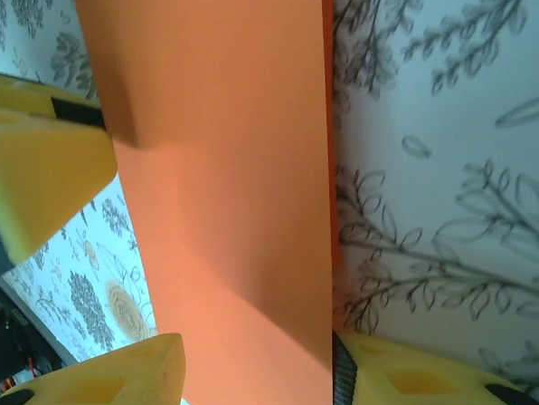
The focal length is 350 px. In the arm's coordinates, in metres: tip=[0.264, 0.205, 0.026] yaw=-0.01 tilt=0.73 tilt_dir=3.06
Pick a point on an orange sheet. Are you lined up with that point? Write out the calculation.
Orange sheet: at (210, 81)
Going straight down, the gripper lands at: (278, 328)
Gap right in the picture ≈ -0.021 m
Gap up in the picture ≈ 0.066 m
Picture right, in the arm's axes = (cos(yaw), sin(yaw)) = (cos(-0.01), sin(-0.01)) = (1.000, -0.010)
Picture up, in the arm's axes = (-sin(yaw), cos(yaw)) = (0.010, 1.000)
Move = gap right × picture right + gap up × picture up = -0.021 × (1.000, -0.010) + 0.066 × (0.010, 1.000) = (-0.020, 0.066) m
Target = tip + move = (0.264, 0.205) + (-0.020, 0.066) = (0.244, 0.271) m
Distance to move = √((-0.020)² + 0.066²) = 0.069 m
Lined up (within 0.02 m)? 0.069 ≥ 0.02, so no
